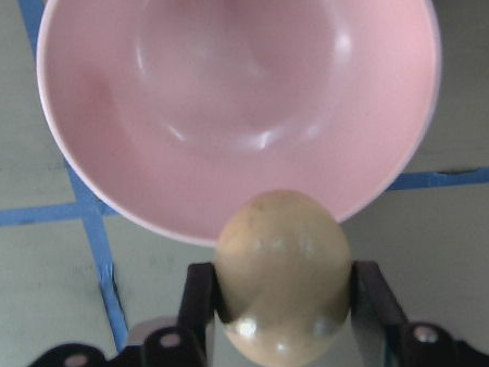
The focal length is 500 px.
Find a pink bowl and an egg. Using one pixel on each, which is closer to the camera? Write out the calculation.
Pink bowl: pixel (240, 37), depth: about 23.7 cm
Egg: pixel (284, 260), depth: about 14.0 cm
Comparison: 14.0 < 23.7
Closer to the camera: egg
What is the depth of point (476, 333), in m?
0.331
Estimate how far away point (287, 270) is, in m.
0.140
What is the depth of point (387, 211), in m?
0.289
